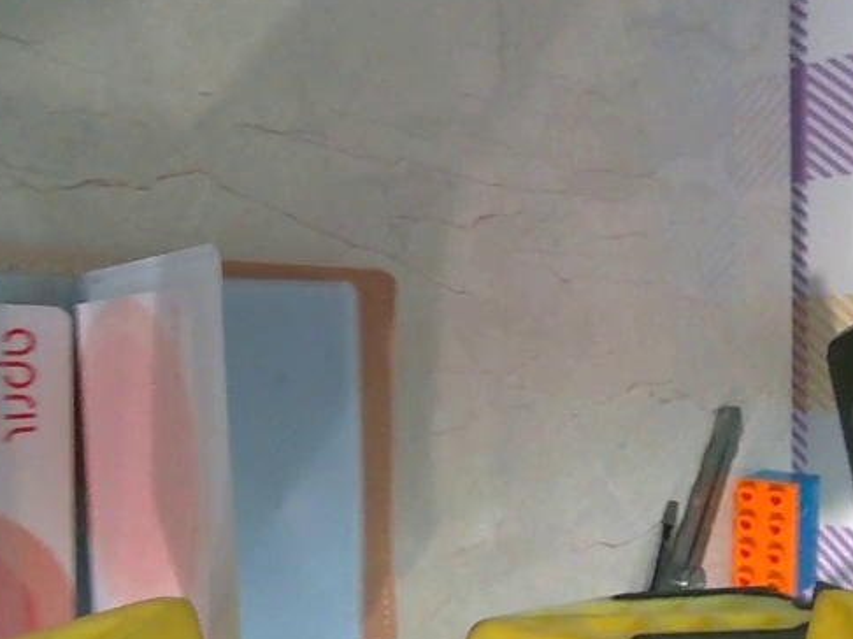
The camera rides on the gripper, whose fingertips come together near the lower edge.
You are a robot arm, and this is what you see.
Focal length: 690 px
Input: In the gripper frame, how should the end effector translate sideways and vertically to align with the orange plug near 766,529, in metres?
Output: right: 0.149, then down: 0.174
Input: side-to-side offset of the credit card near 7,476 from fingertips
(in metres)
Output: left: 0.085
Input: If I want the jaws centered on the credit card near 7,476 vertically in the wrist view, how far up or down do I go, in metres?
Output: up: 0.004
